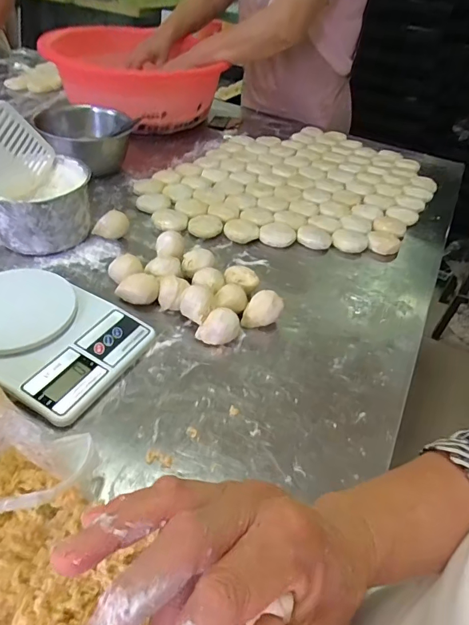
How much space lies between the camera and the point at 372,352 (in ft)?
1.738

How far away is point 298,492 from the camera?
0.393 m

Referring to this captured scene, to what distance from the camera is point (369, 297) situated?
0.619 meters

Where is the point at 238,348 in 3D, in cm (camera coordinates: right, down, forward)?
(0.5, 4.4, 52.2)

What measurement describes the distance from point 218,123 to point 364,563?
103.5 centimetres

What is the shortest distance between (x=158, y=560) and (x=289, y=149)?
2.998 feet

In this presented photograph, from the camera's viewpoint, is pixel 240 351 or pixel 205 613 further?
pixel 240 351

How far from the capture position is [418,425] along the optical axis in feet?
5.583

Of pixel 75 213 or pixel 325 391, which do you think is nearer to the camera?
pixel 325 391

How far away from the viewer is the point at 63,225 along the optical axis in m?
0.600

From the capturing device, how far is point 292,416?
45.1cm

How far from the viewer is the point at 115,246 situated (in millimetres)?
648

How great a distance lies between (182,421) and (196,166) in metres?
0.582

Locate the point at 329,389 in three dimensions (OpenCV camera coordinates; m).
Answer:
(0.107, 0.087, 0.479)

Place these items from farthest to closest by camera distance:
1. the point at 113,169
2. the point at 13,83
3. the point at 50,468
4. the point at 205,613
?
1. the point at 13,83
2. the point at 113,169
3. the point at 50,468
4. the point at 205,613

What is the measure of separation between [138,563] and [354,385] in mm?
361

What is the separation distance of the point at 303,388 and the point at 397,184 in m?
0.550

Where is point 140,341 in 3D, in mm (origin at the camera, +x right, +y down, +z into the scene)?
(-108, 33, 494)

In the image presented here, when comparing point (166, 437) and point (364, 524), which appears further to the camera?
point (166, 437)

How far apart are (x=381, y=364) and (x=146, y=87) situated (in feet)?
2.446

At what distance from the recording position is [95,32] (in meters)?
1.123

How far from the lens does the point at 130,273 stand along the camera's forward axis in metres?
0.566

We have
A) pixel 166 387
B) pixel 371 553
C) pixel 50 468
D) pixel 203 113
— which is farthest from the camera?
pixel 203 113
